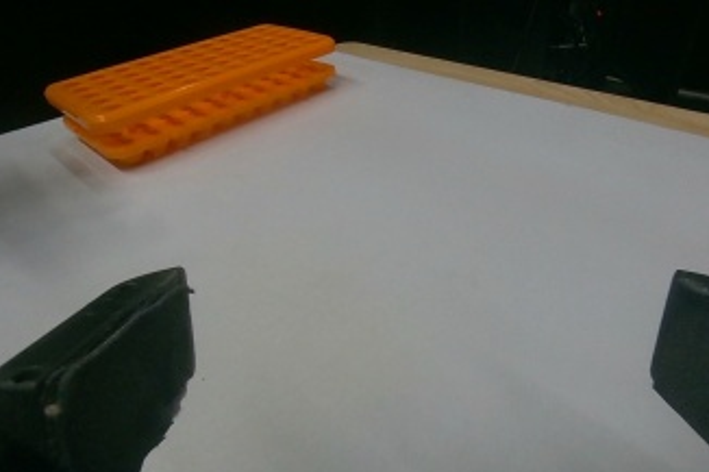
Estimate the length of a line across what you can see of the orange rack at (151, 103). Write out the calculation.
Actual span ≈ 23.3 cm
Edge pixels: (72, 130), (314, 61)
Span in the image = √((314 − 72)² + (130 − 61)²) = 252 px
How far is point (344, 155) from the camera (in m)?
0.37
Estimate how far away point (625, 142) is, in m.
0.35
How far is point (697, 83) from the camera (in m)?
1.75
